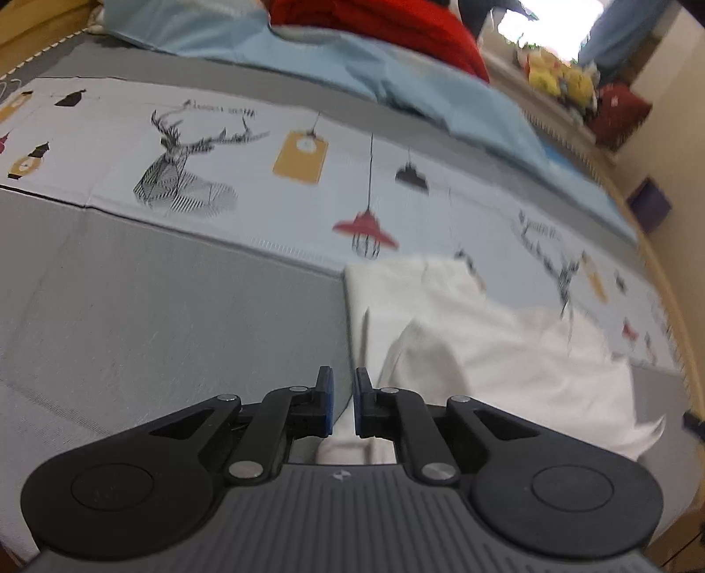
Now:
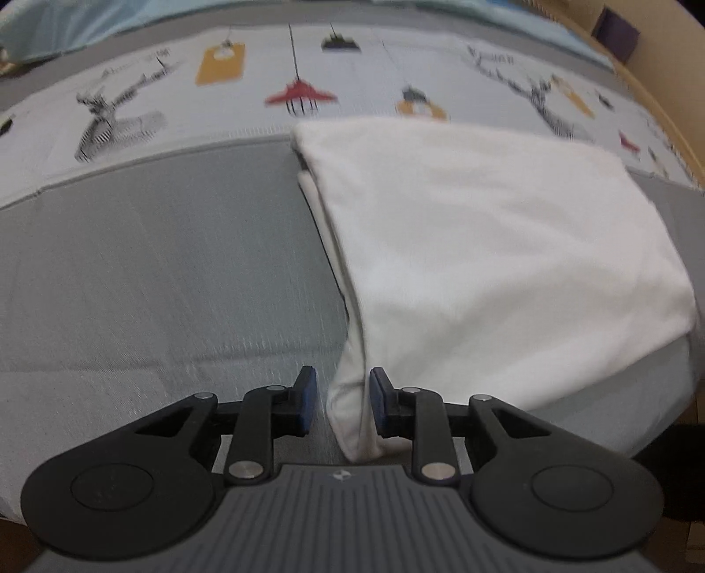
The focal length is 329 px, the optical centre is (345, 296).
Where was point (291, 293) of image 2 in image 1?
hidden
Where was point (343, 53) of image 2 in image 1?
[412, 190]
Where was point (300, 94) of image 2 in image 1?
[367, 231]
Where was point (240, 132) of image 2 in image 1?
[304, 251]
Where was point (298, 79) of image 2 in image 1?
[367, 210]
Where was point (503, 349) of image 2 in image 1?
hidden
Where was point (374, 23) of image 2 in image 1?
[446, 161]
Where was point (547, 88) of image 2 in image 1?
[574, 269]
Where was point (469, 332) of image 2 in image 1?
hidden
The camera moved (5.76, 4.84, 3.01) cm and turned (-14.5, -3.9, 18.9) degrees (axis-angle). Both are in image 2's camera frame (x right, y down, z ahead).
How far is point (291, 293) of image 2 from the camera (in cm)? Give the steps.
In image 1: hidden, so can't triangulate
Depth ≈ 22.7 cm
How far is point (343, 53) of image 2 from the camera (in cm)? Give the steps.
In image 1: (412, 190)
Lens distortion: too large to triangulate
Depth ≈ 36.4 cm
